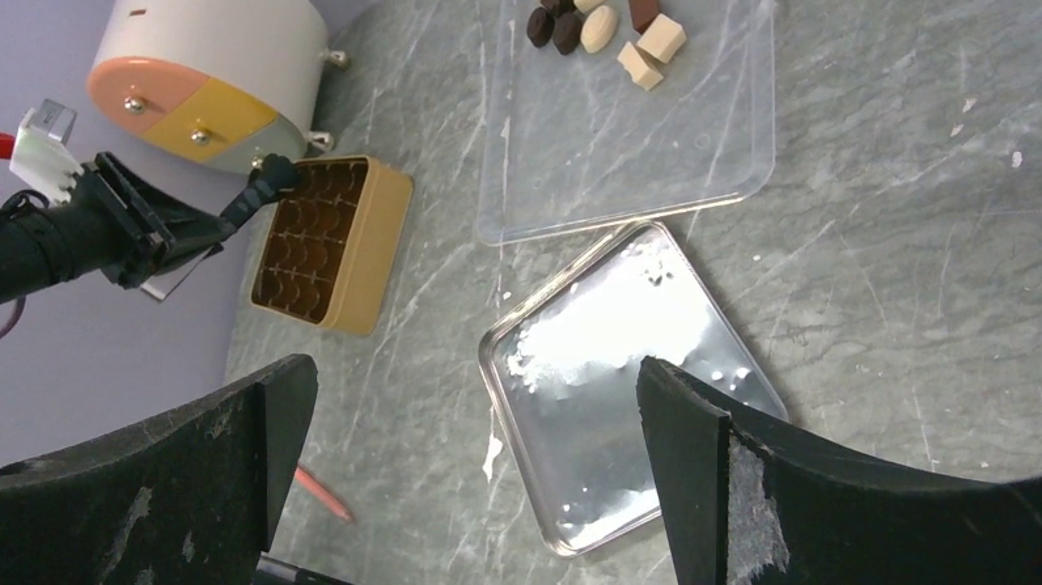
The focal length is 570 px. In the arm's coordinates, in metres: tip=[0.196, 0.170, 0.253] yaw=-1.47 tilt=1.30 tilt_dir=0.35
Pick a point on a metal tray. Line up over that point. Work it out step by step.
Metal tray: at (623, 308)
Spot straight below the gripper: (775, 437)
Offset right in the image ≈ -0.089 m
Offset up in the image ≈ 0.096 m
Image right, in the arm's axes = (cos(yaw), sin(yaw)) = (cos(-1.47), sin(-1.47)) = (0.101, -0.995)
Image up, in the arm's axes = (-sin(yaw), cos(yaw)) = (0.995, 0.101)
Move = offset right × image right + offset up × image up = -0.089 × (0.101, -0.995) + 0.096 × (0.995, 0.101) = (0.087, 0.098) m
Goal = tip + move = (0.196, 0.170) + (0.087, 0.098) = (0.283, 0.268) m
Length of the move = √(0.087² + 0.098²) = 0.131 m
Lined up before the move (within 0.02 m)? 0.131 ≥ 0.02, so no
